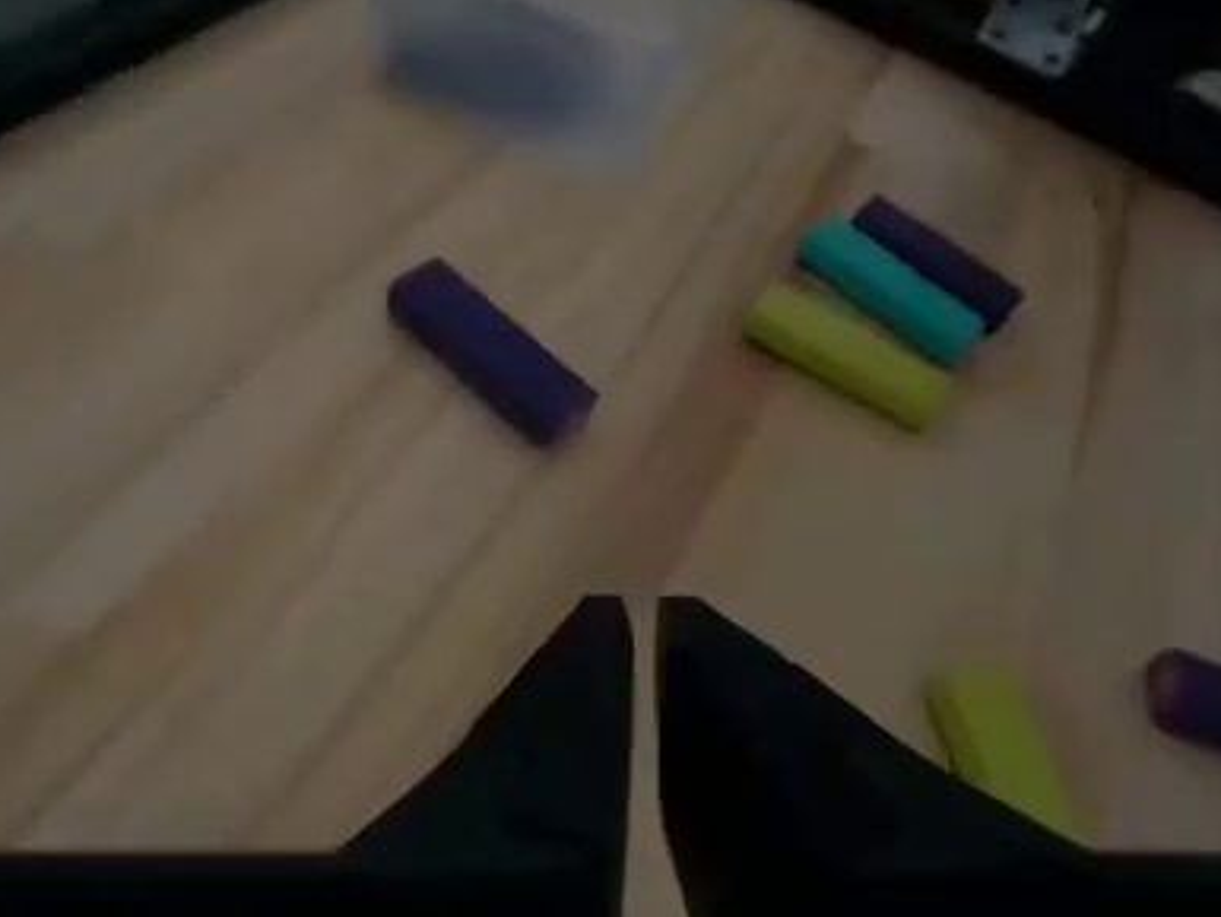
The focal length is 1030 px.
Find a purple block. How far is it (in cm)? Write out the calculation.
Location: (489, 353)
Edges: (403, 275), (575, 430)
Span in pixels = √((575 − 403)² + (430 − 275)²) = 232 px
Real span ≈ 7.9 cm
Distance = focal length × real span / span in pixels = 1030 × 7.9 / 232 = 35.1 cm
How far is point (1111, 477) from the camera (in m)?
0.39
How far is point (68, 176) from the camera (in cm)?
35.3
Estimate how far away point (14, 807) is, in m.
0.23
